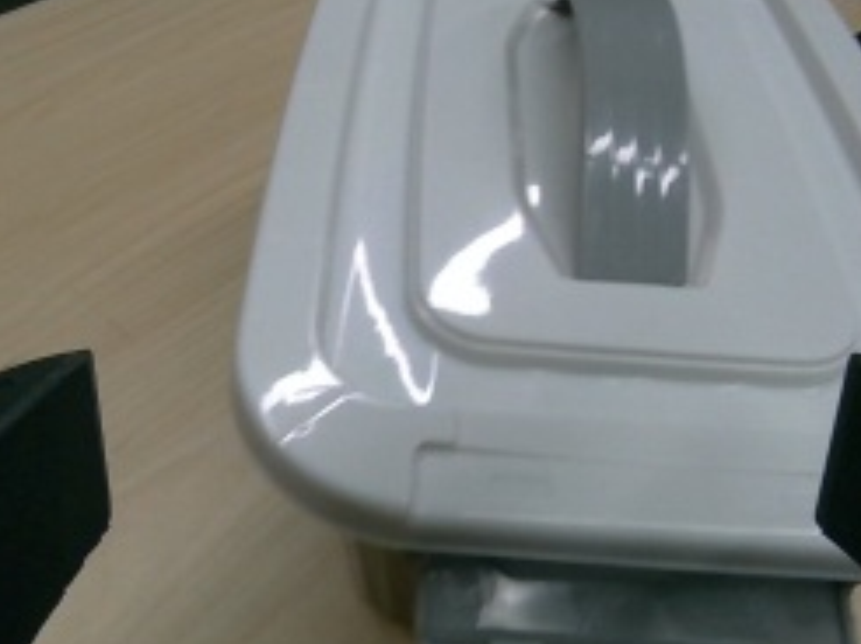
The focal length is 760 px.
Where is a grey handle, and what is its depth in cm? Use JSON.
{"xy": [635, 96], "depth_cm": 18.6}
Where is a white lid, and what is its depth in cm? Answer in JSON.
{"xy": [505, 407], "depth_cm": 14.8}
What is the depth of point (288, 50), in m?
0.46
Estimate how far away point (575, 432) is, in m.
0.14
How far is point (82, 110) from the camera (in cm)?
42.0
